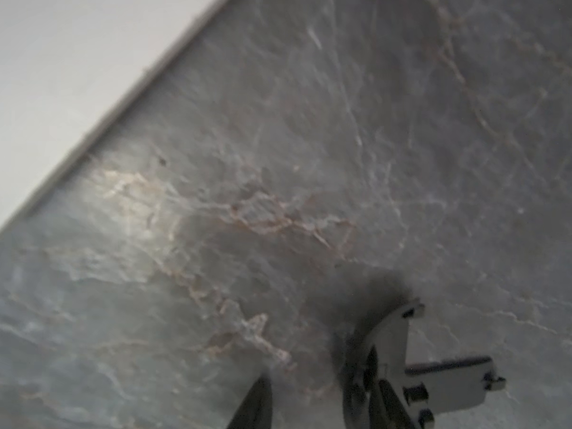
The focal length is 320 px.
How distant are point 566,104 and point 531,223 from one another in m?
0.029

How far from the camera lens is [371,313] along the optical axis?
88 mm

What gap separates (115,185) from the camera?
73 millimetres

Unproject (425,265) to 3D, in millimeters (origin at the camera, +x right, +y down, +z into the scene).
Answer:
(39, 13, 84)

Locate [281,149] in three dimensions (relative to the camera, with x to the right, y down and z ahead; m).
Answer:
(-0.001, -0.013, 0.072)

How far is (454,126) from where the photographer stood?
0.236 feet

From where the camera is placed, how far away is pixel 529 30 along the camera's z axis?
0.066 metres

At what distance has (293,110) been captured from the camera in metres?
0.069

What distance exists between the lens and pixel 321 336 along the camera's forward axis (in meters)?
0.090

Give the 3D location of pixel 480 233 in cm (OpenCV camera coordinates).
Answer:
(5.3, 0.5, 8.2)

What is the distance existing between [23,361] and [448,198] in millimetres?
114

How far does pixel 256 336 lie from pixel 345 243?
0.035 meters

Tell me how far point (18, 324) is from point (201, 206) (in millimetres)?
52

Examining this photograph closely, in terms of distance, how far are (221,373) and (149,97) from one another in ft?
0.226

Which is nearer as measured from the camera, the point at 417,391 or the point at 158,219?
the point at 158,219

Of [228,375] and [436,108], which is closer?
[436,108]

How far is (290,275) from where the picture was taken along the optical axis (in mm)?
83

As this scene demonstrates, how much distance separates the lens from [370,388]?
0.304 feet

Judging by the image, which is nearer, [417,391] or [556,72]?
[556,72]

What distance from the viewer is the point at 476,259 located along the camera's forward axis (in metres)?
0.084
